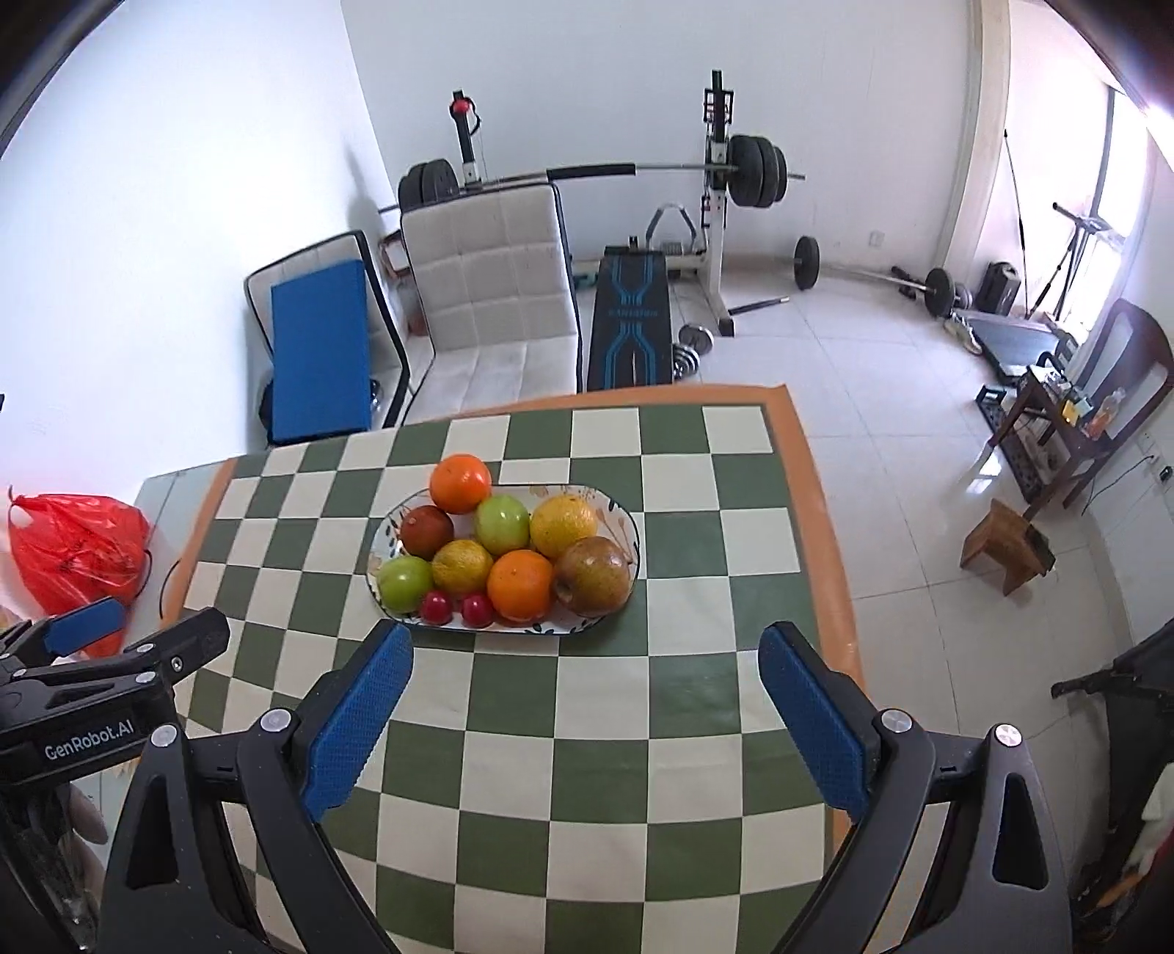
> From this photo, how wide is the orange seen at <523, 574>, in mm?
56
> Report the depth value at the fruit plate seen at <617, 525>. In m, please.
0.442
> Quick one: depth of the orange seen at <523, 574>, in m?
0.381
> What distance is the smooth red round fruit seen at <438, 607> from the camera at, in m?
0.386
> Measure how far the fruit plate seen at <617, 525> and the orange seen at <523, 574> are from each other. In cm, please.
11.1
